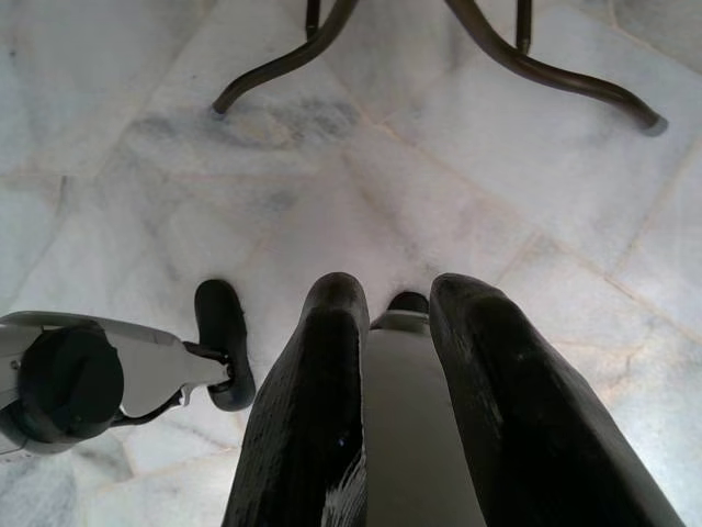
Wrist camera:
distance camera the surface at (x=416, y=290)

64 centimetres

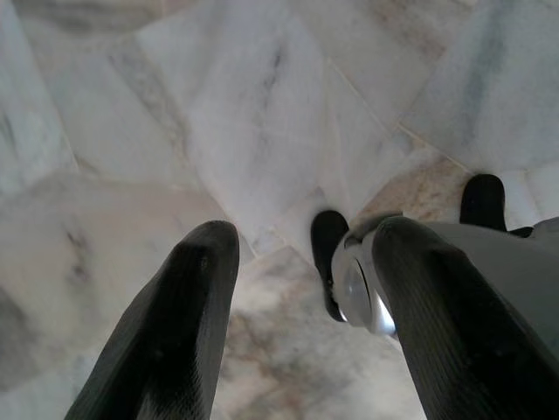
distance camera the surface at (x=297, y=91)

66 centimetres

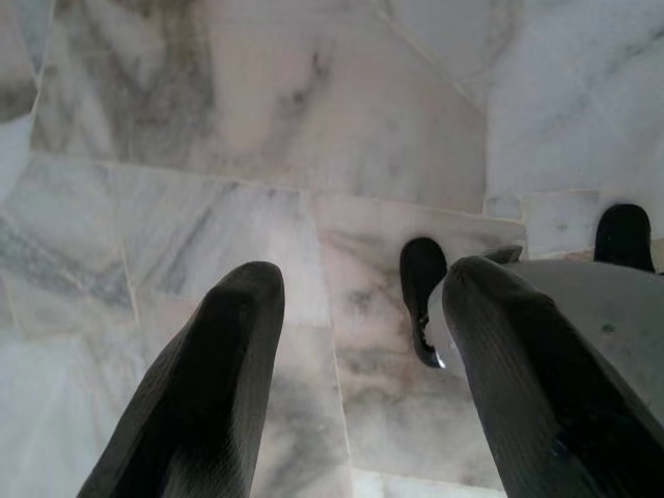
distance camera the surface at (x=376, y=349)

69 centimetres

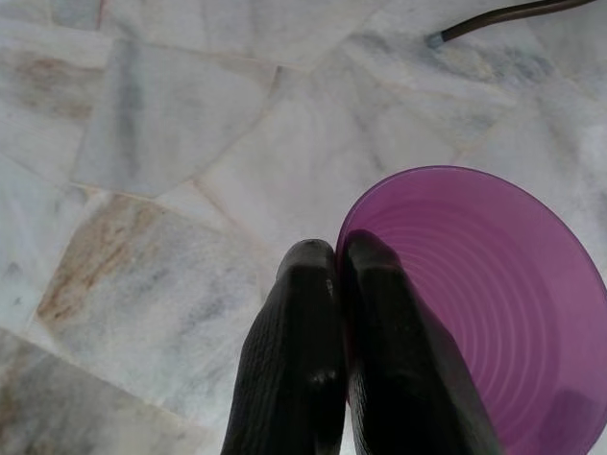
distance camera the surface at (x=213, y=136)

78 centimetres

